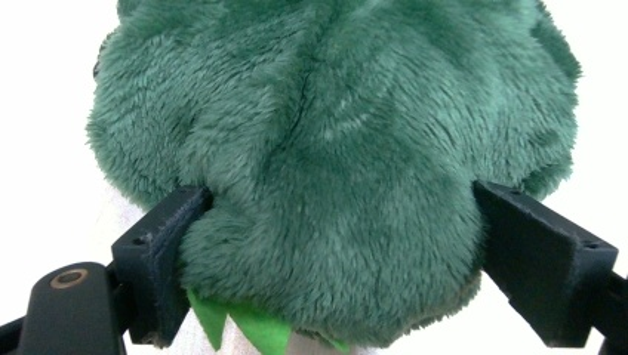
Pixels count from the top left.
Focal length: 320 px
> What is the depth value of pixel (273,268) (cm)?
That's 7.6 centimeters.
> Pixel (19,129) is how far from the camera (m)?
The camera is 0.138 meters from pixel (19,129).
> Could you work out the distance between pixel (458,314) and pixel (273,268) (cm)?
~9.7 centimeters
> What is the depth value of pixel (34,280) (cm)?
I'd estimate 12.8 centimeters.
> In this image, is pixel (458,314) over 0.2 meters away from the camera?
no
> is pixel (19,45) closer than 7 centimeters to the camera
no
